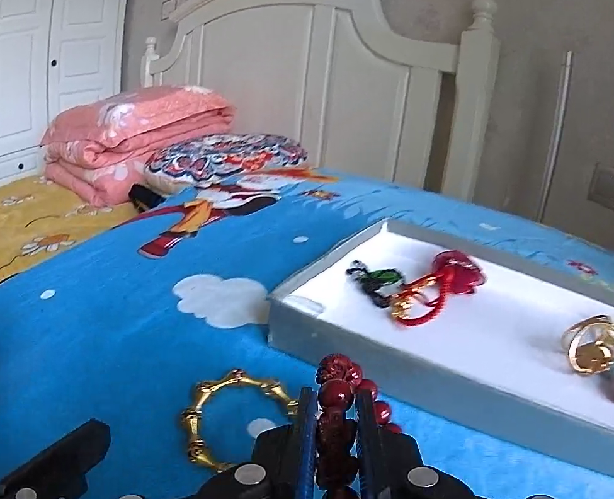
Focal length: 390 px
Question: Is it the case that the point at [331, 115] lies farther from the camera than the point at [274, 234]? Format: JSON
Answer: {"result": true}

Question: Of the two, the point at [510, 91] and the point at [475, 456], which one is farther back? Format: JSON
Answer: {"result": "point at [510, 91]"}

Question: What depth would a depth sensor at the camera report for the point at [335, 266], in mm? Roughly is fine. Format: JSON
Answer: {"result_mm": 274}

Question: Distance from the point at [335, 266] to the point at [510, 91], in mm? Roughly is fine. Format: JSON
Answer: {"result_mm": 748}

Question: What depth does the camera see the point at [432, 321] at, in mm? Roughly is fine. Format: JSON
Answer: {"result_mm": 246}

